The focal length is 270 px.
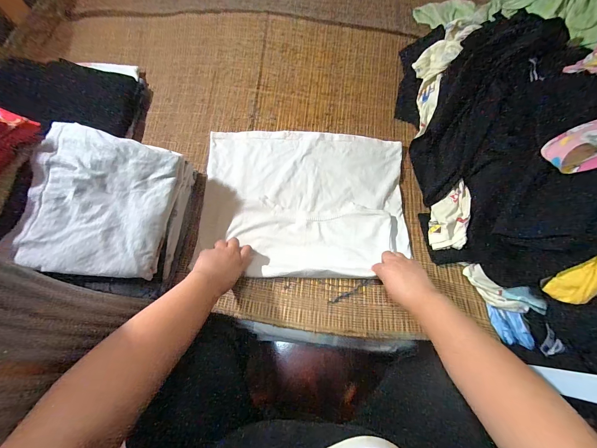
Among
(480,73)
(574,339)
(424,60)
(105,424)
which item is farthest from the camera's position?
(424,60)

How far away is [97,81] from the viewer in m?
0.613

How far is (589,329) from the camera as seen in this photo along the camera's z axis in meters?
0.396

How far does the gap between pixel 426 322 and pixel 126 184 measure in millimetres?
502

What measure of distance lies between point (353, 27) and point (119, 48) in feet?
1.982

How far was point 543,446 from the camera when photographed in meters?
0.231

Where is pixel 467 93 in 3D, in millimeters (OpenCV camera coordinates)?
(348, -269, 553)

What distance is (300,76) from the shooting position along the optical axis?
675 millimetres

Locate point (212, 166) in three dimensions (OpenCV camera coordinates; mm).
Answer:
(-192, -128, 601)

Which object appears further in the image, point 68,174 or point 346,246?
point 346,246

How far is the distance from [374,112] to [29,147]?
0.669 meters

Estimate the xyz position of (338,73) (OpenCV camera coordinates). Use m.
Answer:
(0.101, -0.378, 0.673)

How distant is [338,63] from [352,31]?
9.5cm

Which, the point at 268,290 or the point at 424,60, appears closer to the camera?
the point at 268,290

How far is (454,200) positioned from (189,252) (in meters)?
0.542

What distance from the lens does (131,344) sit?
0.268 m

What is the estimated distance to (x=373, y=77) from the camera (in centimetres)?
67.4

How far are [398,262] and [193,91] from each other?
61.8 centimetres

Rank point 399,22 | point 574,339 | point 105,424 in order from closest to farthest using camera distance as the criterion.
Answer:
1. point 105,424
2. point 574,339
3. point 399,22

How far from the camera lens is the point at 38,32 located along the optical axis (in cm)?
68.8

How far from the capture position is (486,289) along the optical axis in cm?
47.3

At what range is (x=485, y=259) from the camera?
464mm

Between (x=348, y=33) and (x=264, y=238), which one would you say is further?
(x=348, y=33)
